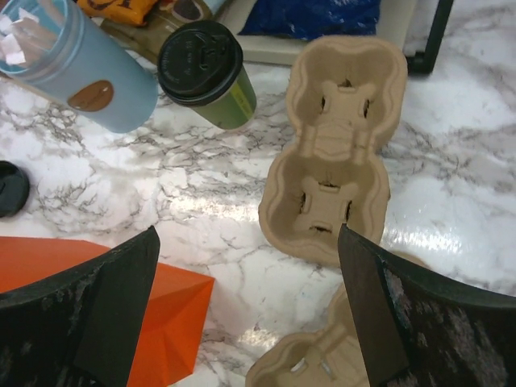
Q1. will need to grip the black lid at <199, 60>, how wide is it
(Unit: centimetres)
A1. about 8.5 centimeters

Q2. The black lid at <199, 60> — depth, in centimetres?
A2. about 30.4 centimeters

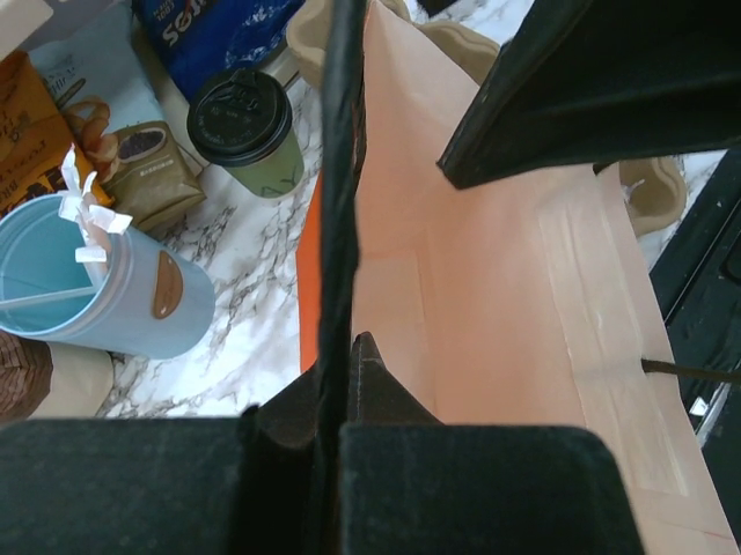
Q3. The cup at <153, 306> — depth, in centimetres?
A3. about 35.8 centimeters

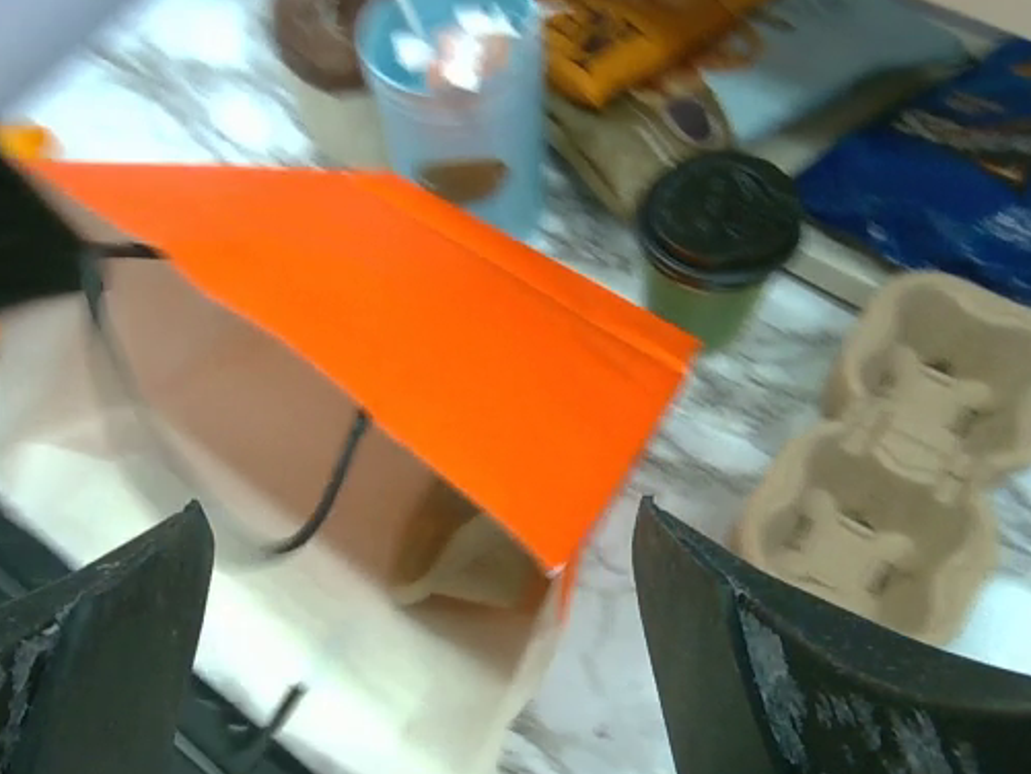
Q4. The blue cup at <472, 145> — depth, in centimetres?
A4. about 47.4 centimeters

